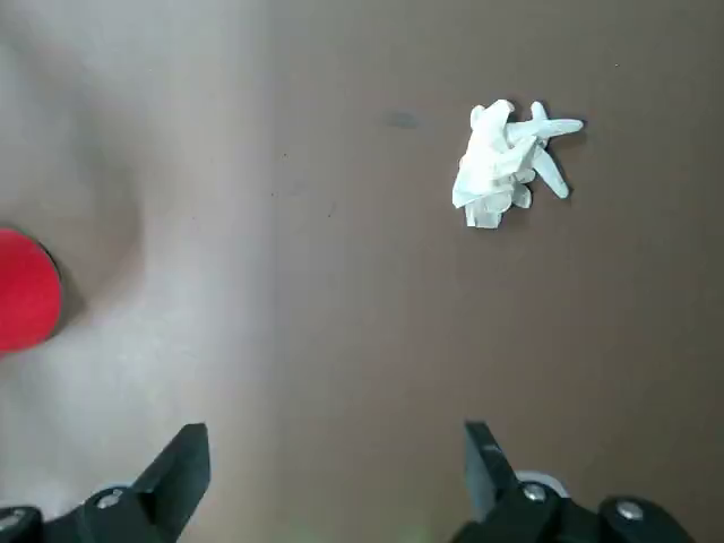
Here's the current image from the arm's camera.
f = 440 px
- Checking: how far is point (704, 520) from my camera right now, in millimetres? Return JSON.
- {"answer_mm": 611}
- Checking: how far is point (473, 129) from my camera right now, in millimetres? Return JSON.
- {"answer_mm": 565}
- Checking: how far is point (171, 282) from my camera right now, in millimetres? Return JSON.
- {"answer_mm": 622}
